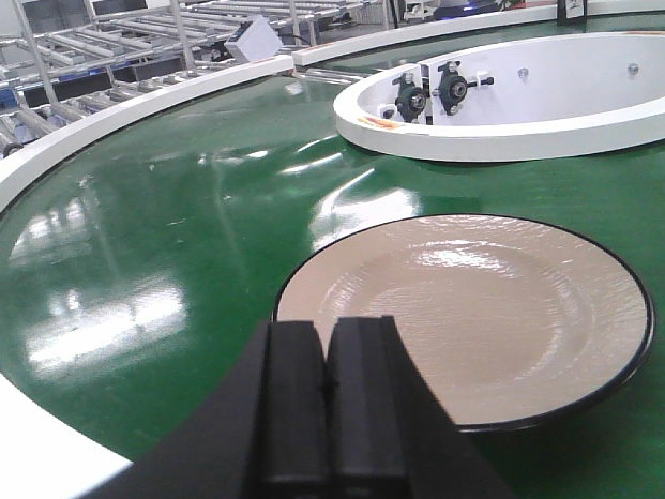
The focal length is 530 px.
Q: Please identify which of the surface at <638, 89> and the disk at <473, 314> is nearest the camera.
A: The disk at <473, 314>
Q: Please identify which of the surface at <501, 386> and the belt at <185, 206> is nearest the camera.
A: The surface at <501, 386>
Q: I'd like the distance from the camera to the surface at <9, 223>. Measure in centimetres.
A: 70 cm
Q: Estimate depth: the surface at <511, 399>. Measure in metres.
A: 0.28 m
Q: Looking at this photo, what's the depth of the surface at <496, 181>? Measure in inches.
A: 23 in
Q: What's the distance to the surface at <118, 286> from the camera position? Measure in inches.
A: 20 in
